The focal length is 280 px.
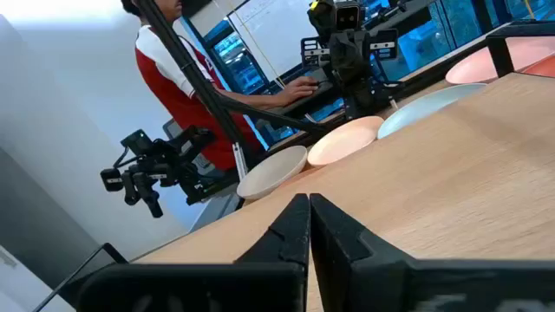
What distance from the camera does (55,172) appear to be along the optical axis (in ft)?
9.03

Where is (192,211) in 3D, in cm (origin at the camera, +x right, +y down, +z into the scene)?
(-105.6, 64.5, 325.3)

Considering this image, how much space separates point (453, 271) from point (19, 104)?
11.457 ft

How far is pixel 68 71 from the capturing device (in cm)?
265.0

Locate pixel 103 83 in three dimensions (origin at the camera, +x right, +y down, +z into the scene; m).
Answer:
(-1.833, -0.740, 2.845)

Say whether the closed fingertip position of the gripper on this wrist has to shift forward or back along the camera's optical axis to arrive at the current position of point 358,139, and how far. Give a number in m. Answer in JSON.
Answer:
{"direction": "forward", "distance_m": 0.520}

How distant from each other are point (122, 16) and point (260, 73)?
5.395 ft

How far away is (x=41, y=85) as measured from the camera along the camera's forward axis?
2.50 m

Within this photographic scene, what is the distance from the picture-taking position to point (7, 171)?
265.4cm

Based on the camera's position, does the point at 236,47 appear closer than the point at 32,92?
No

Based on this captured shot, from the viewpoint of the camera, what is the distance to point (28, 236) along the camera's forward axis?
2648mm

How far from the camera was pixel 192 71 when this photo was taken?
75.8cm

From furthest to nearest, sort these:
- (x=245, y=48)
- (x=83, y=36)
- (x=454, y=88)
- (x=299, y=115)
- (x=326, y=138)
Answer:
(x=245, y=48) > (x=83, y=36) > (x=299, y=115) > (x=326, y=138) > (x=454, y=88)

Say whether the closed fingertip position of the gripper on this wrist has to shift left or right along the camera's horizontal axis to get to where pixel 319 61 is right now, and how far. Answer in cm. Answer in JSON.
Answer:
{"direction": "right", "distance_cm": 6.4}

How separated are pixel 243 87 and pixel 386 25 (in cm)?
308.5

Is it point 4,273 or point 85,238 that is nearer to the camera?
point 4,273

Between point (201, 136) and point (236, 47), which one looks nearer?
point (201, 136)

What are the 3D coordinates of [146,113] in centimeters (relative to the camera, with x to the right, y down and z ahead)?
(-150.2, -47.5, 308.7)

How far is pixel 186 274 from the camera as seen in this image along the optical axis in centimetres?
3.6

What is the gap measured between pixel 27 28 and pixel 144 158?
2.70 m

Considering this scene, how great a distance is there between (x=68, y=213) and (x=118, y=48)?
1822mm

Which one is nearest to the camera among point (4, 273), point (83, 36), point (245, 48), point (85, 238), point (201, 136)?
point (201, 136)

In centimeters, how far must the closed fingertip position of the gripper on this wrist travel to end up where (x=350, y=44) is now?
47.8

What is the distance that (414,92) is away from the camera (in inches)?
27.51

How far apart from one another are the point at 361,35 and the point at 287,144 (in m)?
0.41

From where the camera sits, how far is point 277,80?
3.57m

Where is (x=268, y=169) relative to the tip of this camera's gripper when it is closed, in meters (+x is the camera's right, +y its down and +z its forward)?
(-0.050, 0.017, 0.644)
